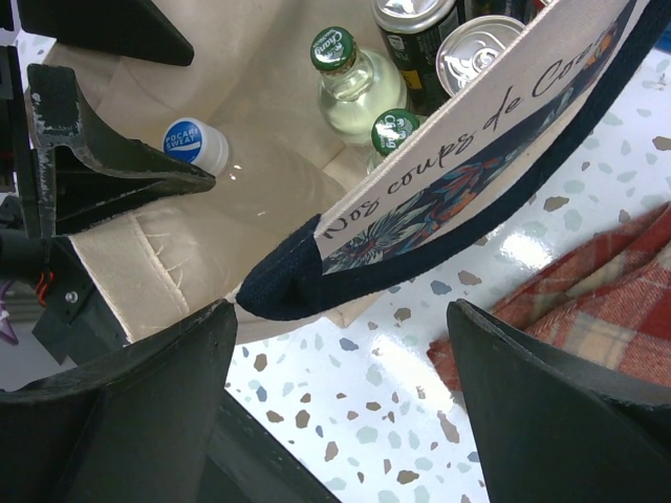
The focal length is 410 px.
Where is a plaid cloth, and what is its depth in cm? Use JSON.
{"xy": [598, 304], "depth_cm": 29.1}
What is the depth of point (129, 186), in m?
0.186
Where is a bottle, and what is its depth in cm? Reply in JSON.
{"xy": [362, 84], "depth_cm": 26.1}
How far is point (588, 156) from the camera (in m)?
0.344
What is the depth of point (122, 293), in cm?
18.0
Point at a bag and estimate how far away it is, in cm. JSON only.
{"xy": [245, 55], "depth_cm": 25.8}
